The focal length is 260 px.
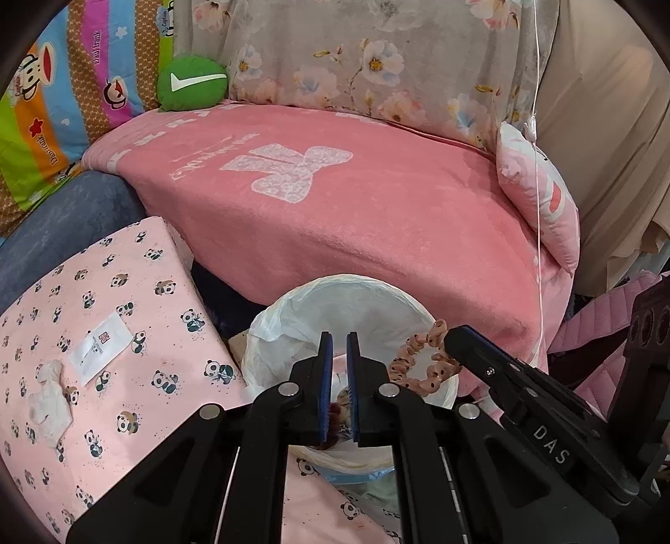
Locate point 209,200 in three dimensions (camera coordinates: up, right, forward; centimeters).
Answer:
(13.4, -24.0, 41.3)

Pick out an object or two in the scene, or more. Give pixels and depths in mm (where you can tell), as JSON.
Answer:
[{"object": "white sachet", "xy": [100, 347]}, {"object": "crumpled white tissue", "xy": [48, 401]}, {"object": "pink blanket", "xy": [335, 200], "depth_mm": 427}, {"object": "white-lined trash bin", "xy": [289, 330], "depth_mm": 325}, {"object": "floral sheet", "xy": [376, 55], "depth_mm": 622}, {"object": "thin white cord", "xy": [537, 183]}]

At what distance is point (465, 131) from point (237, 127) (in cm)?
75.1

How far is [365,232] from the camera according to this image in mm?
385

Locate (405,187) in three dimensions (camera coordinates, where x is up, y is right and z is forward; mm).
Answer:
(178, 133, 496)

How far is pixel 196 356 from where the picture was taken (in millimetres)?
254

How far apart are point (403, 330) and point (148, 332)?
1.166 feet

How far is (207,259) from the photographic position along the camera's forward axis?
1.735 feet

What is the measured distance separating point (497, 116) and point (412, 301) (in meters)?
0.735

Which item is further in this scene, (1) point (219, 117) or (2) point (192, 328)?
(1) point (219, 117)

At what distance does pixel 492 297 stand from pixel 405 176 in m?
0.322

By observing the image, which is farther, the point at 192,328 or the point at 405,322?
the point at 405,322

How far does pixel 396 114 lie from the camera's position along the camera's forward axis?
2.560ft

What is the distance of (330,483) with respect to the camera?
19.4cm

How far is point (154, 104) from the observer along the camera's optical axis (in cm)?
74.7

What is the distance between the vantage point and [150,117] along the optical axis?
71.3cm

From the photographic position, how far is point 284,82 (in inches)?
32.03

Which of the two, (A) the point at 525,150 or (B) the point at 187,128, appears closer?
(A) the point at 525,150
